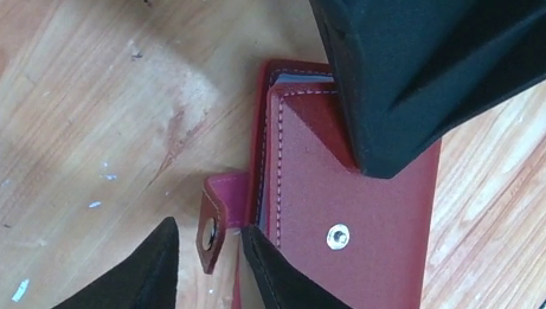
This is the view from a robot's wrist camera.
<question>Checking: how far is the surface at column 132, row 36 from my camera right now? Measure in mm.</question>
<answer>163 millimetres</answer>
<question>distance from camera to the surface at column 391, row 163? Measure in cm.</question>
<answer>16.9 centimetres</answer>
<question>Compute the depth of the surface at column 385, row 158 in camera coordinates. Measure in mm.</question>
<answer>165 millimetres</answer>
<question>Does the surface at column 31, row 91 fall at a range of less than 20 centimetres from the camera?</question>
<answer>Yes</answer>
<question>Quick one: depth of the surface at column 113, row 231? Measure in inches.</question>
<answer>6.8 inches</answer>
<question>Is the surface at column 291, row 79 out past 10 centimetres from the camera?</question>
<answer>Yes</answer>
